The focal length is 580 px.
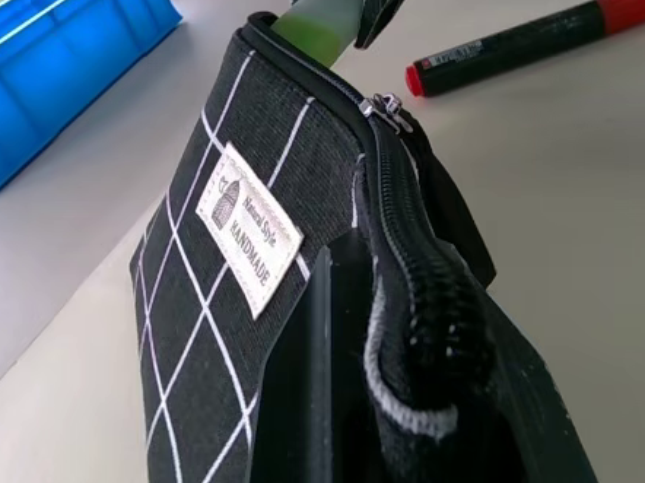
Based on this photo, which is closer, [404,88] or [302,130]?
[302,130]

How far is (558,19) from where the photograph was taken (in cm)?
23.5

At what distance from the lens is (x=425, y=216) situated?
88mm

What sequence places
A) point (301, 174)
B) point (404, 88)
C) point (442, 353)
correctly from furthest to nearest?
1. point (404, 88)
2. point (301, 174)
3. point (442, 353)

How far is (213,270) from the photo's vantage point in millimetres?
163

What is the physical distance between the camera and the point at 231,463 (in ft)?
0.406

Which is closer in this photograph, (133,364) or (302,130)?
(302,130)

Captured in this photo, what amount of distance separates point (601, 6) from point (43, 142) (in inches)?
16.02

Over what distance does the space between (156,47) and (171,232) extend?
1.337ft

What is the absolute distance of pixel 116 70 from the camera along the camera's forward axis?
514 millimetres

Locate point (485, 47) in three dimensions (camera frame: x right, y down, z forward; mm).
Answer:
(69, -83, 242)

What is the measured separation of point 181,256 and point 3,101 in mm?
337

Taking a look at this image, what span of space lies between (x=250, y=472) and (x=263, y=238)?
0.086 m

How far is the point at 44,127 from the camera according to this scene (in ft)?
1.508

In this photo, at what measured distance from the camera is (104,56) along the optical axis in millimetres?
504

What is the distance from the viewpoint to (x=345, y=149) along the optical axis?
0.121 metres

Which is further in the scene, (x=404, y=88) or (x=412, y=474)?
(x=404, y=88)

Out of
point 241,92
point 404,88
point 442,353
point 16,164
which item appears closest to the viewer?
point 442,353

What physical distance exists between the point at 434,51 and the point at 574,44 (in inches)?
2.77

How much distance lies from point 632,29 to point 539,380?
0.226 metres

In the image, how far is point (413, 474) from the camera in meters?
0.061

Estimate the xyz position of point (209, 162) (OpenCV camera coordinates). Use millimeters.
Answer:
(-36, -25, 184)

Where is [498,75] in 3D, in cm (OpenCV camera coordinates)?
(7.7, -7.3, 25.0)
